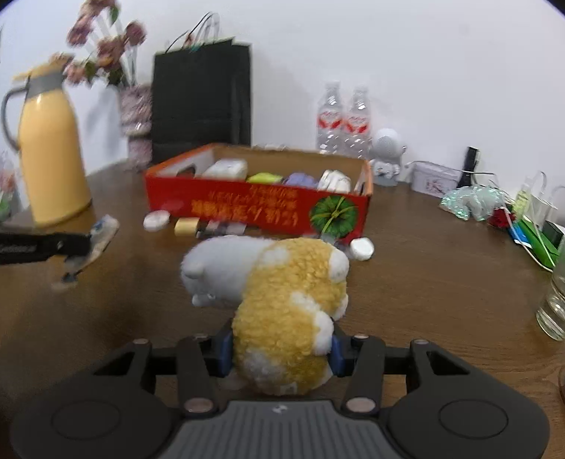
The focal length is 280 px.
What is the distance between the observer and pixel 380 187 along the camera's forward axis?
0.594 meters

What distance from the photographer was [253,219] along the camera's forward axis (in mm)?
367

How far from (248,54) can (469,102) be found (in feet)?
1.848

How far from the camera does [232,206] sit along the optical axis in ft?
1.198

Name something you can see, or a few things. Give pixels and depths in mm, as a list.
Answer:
- plush toy (281, 288): 125 mm

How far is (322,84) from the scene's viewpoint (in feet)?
2.014

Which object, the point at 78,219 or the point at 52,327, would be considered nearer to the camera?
the point at 52,327

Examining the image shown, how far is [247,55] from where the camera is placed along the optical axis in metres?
0.603

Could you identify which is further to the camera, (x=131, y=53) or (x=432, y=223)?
(x=131, y=53)

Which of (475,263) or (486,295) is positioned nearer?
(486,295)

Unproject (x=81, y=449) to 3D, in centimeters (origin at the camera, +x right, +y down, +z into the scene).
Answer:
(-4.0, 4.1, 2.9)

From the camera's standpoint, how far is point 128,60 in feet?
1.869

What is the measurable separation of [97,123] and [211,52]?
1.991ft

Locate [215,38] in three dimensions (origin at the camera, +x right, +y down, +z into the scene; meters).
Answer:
(-0.180, -0.533, 0.615)

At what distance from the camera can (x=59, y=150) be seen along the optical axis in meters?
0.365

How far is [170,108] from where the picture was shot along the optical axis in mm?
624

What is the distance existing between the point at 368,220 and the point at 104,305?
1.261ft

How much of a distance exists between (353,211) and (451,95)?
0.498m
